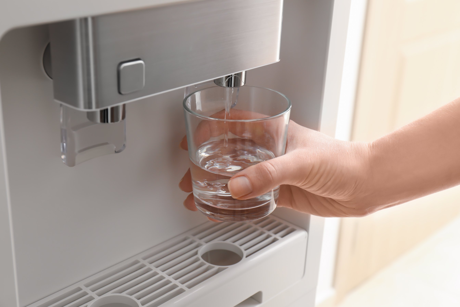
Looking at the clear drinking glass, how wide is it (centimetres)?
7.6 cm
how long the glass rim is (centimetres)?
8.2 cm
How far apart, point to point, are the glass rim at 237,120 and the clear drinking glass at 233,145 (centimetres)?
3.4 cm
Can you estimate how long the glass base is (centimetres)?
5.9 cm
